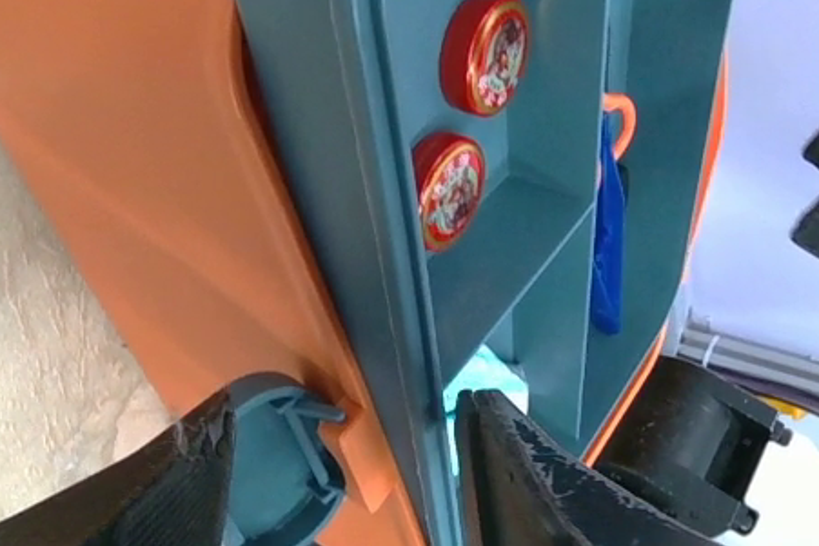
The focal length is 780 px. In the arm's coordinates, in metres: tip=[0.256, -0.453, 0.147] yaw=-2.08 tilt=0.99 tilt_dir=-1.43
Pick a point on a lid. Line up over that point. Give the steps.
Lid: at (286, 476)
Going straight down, the gripper lands at: (298, 381)
Gap right in the image ≈ 0.004 m
Gap up in the image ≈ -0.028 m
Image right, in the arm's axes = (cos(yaw), sin(yaw)) = (cos(-2.08), sin(-2.08)) = (-0.487, -0.873)
Image up, in the arm's axes = (-sin(yaw), cos(yaw)) = (0.873, -0.487)
Move = gap right * image right + gap up * image up = 0.004 * (-0.487, -0.873) + (-0.028) * (0.873, -0.487) = (-0.026, 0.010) m
Target = tip + move = (0.256, -0.453) + (-0.026, 0.010) = (0.230, -0.443) m
Length of the move = sqrt((-0.026)^2 + 0.010^2) = 0.028 m
Already lined up (within 0.02 m)? 0.028 >= 0.02, so no
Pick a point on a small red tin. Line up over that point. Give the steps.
Small red tin: at (483, 58)
Going straight down, the gripper lands at: (298, 381)
Gap right in the image ≈ 0.039 m
Gap up in the image ≈ 0.063 m
Image right, in the arm's axes = (cos(yaw), sin(yaw)) = (cos(-2.08), sin(-2.08)) = (-0.487, -0.873)
Image up, in the arm's axes = (-sin(yaw), cos(yaw)) = (0.873, -0.487)
Move = gap right * image right + gap up * image up = 0.039 * (-0.487, -0.873) + 0.063 * (0.873, -0.487) = (0.036, -0.065) m
Target = tip + move = (0.256, -0.453) + (0.036, -0.065) = (0.292, -0.518) m
Length of the move = sqrt(0.036^2 + (-0.065)^2) = 0.074 m
Already lined up (within 0.02 m)? 0.074 >= 0.02, so no
